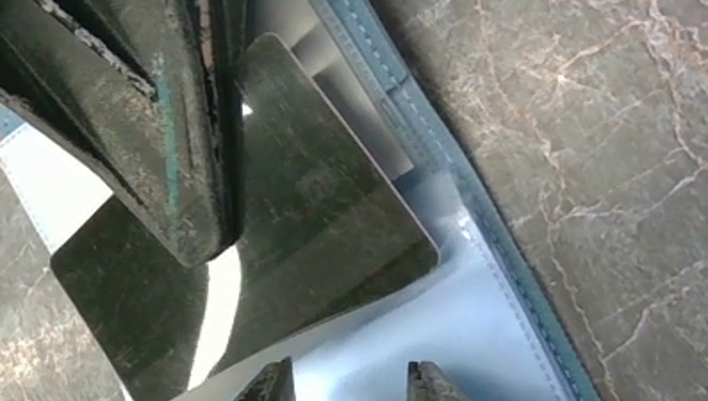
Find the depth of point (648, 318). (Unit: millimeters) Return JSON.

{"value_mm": 140}

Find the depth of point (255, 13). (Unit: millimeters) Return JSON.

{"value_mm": 171}

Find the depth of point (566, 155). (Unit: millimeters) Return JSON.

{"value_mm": 149}

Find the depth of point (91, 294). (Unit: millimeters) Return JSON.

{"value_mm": 182}

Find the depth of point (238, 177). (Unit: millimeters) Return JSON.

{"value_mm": 159}

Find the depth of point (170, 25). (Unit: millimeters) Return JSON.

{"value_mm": 142}

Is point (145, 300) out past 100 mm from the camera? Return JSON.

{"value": true}

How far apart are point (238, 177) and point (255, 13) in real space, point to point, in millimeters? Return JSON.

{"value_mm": 38}

